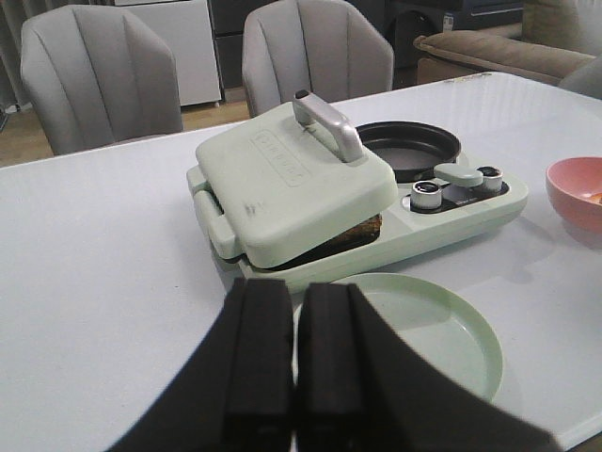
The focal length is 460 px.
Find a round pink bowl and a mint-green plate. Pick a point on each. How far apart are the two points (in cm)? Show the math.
Round pink bowl: at (574, 179), depth ≈ 59.3 cm
Mint-green plate: at (435, 320), depth ≈ 44.4 cm
Difference across the image ≈ 26.1 cm
Depth difference = 59.3 - 44.4 = 14.9 cm
Straight-line distance = sqrt(difference across the image^2 + depth difference^2) = sqrt(26.1^2 + 14.9^2) = 30.1 cm
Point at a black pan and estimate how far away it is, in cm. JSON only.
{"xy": [412, 146], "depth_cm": 67.1}
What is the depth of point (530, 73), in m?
1.534
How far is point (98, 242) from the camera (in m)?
0.608
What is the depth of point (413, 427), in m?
0.062
